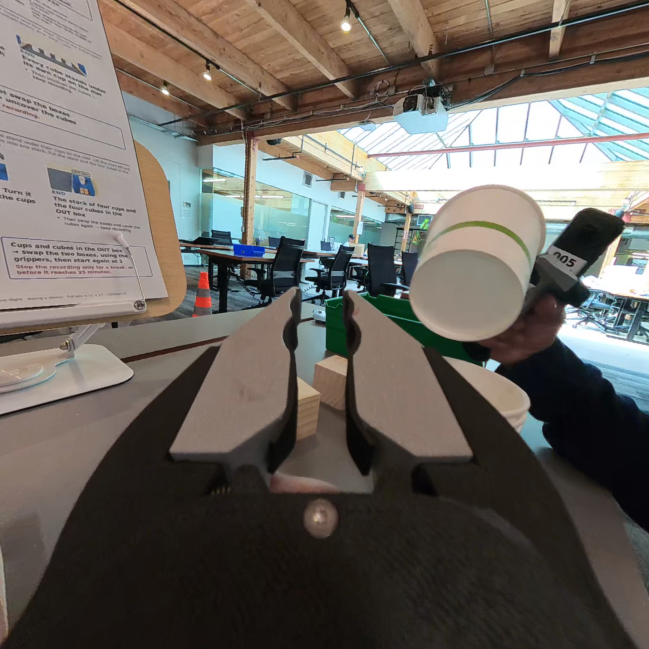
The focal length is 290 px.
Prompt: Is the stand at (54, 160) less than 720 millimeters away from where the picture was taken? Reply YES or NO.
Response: YES.

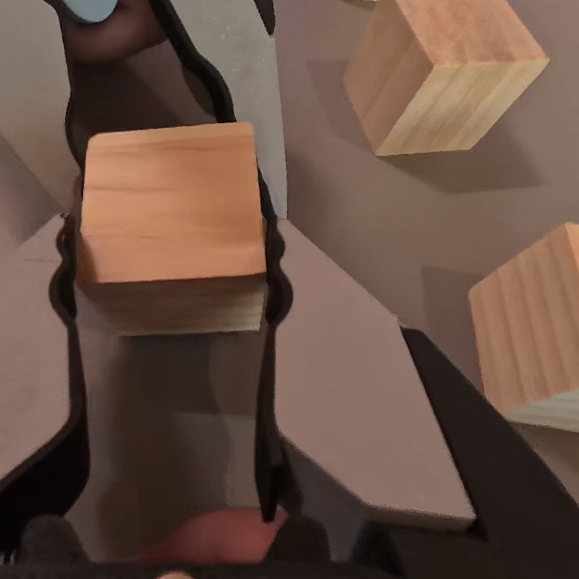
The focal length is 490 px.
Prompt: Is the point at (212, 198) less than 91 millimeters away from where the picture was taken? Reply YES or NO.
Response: NO.

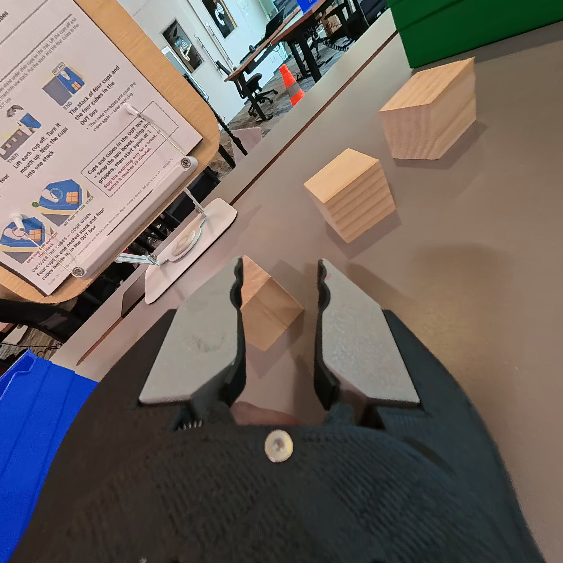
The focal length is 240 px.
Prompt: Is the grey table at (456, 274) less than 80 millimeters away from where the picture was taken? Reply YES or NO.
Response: NO.

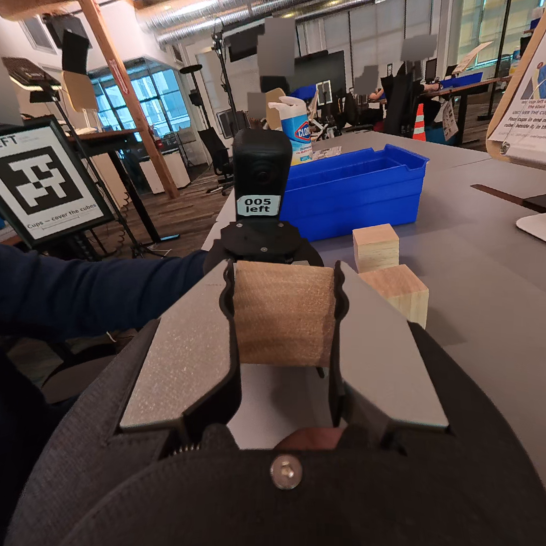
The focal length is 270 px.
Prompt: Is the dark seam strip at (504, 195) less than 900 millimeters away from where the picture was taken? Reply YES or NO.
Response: YES.

